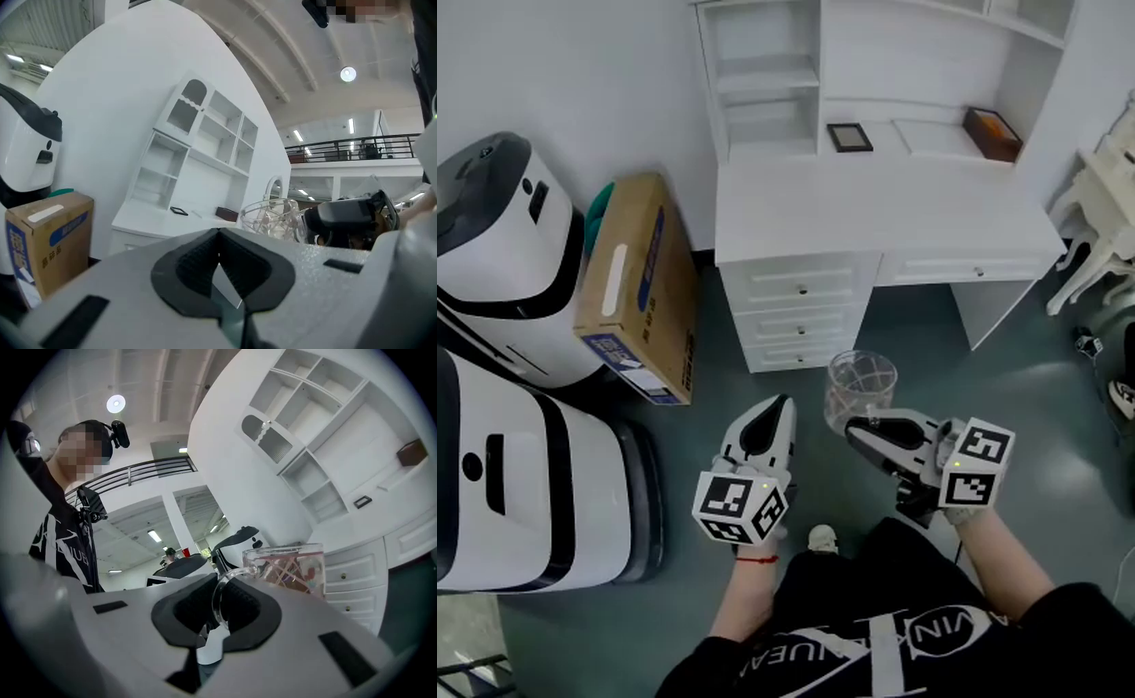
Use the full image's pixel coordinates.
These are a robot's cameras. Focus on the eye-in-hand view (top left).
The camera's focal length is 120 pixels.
depth from camera for point (155, 185)
[a] 0.943m
[b] 0.618m
a
depth from camera for point (221, 143)
[a] 0.759m
[b] 2.172m
[c] 1.284m
[d] 3.674m
c
depth from camera for point (114, 125)
[a] 0.735m
[b] 1.238m
a
depth from camera for point (254, 89)
[a] 3.226m
[b] 11.118m
[c] 5.989m
[d] 1.738m
d
depth from camera for point (215, 170)
[a] 1.294m
[b] 2.605m
a
depth from camera for point (269, 251)
[a] 0.119m
[b] 0.063m
[c] 0.224m
b
If you measured straight from point (215, 170) to point (155, 185) with a ruler, what would you get?
[a] 0.181m
[b] 0.634m
[c] 0.338m
[d] 1.186m
b
